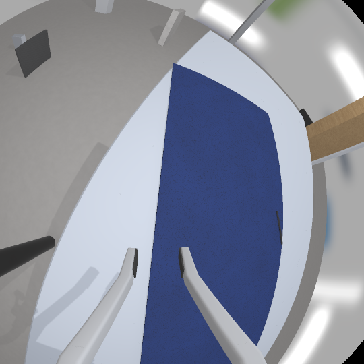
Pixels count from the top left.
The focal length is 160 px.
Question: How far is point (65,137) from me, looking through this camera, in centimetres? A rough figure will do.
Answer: 93 cm.

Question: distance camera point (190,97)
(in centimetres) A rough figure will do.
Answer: 23 cm.

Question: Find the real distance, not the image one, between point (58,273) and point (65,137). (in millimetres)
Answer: 1179 mm.

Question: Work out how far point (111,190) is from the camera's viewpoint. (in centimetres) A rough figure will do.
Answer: 15 cm.

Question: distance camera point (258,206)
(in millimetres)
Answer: 246 mm.

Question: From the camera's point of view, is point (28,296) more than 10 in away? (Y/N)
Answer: Y.

